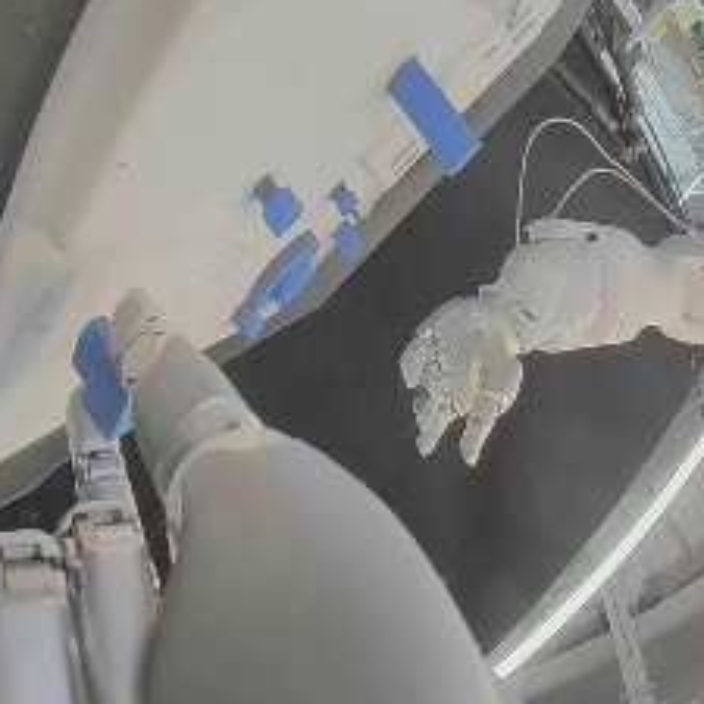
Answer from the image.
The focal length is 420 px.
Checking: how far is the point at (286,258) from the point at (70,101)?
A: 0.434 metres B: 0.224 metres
B

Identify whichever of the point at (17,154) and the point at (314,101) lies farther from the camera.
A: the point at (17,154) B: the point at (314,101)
B

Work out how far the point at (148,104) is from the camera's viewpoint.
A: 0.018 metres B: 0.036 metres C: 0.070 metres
C

